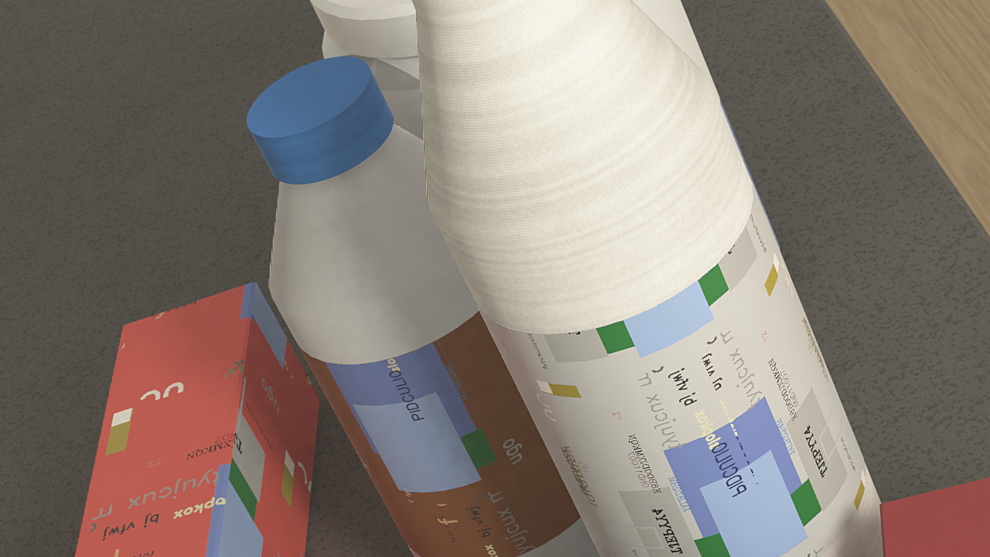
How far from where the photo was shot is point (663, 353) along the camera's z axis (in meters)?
0.483

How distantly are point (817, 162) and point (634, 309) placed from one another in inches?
9.54

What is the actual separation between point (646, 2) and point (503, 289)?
0.471 feet

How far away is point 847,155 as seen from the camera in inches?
27.73

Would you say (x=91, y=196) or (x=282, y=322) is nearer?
(x=282, y=322)

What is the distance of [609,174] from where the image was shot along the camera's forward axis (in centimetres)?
46.4

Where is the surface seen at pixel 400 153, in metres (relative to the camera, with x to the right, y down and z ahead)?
(-0.021, -0.028, 0.560)

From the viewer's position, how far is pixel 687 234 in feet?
1.555

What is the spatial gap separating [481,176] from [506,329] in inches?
1.44

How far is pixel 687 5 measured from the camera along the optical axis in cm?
80.7

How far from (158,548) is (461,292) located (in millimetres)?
104

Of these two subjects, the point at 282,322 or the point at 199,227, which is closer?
the point at 282,322

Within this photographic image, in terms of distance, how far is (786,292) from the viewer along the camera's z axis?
0.502 m

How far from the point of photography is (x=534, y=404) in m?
0.506

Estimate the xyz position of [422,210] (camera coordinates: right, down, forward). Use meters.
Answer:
(-0.016, -0.015, 0.557)

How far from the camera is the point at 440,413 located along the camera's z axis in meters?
0.572

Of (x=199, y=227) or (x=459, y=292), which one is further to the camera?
(x=199, y=227)

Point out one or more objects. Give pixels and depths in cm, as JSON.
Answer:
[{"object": "bottle", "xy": [401, 326], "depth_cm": 55.8}]
